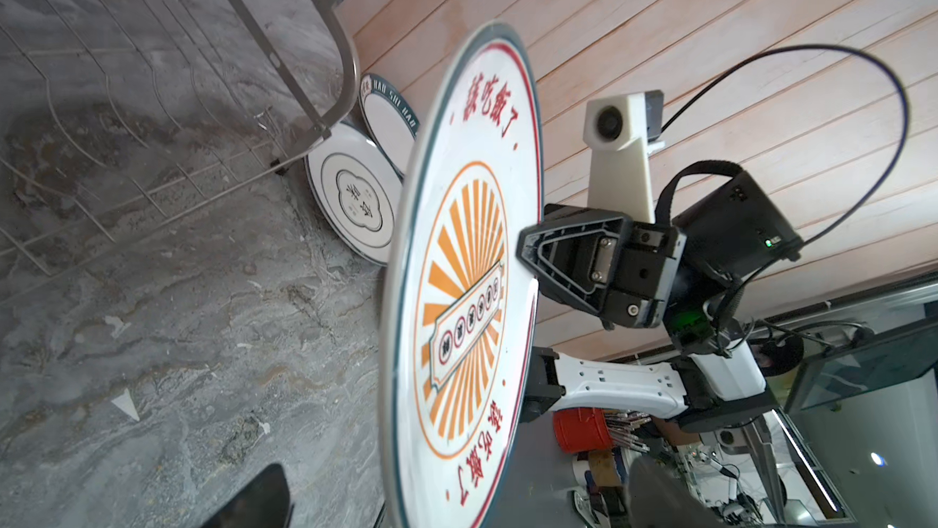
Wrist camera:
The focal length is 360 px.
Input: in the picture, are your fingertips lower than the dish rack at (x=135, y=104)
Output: yes
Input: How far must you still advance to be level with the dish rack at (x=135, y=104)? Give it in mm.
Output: 262
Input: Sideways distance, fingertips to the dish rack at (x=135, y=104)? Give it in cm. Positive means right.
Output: -25.8
